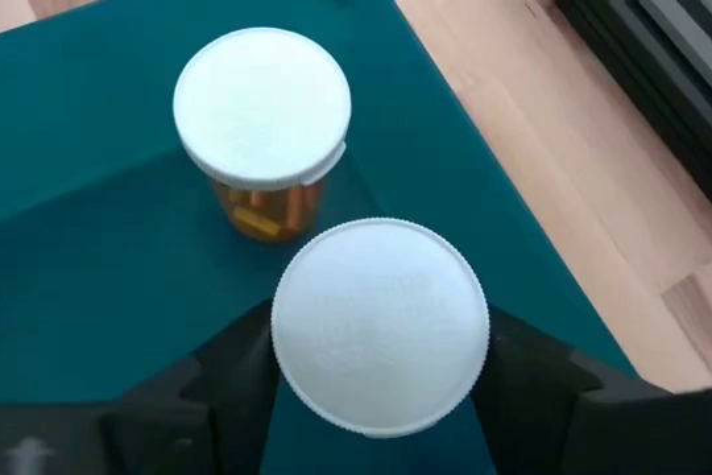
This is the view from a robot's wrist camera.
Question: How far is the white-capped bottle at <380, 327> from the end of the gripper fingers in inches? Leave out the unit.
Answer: 1.0

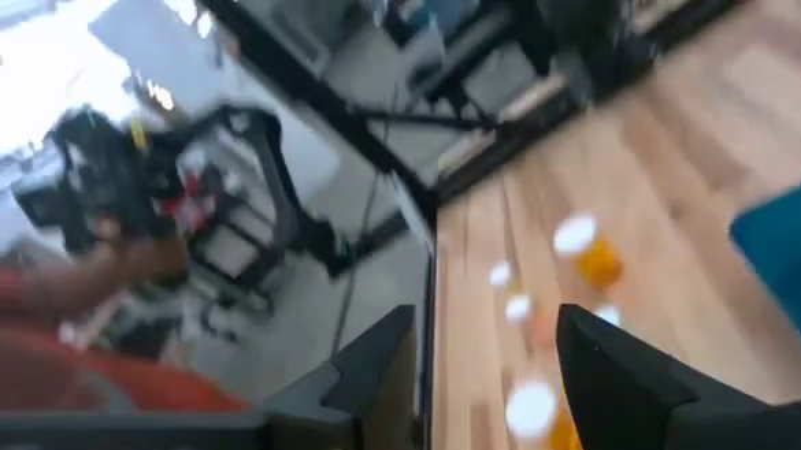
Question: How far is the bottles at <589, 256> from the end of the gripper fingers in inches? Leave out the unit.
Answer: 13.9

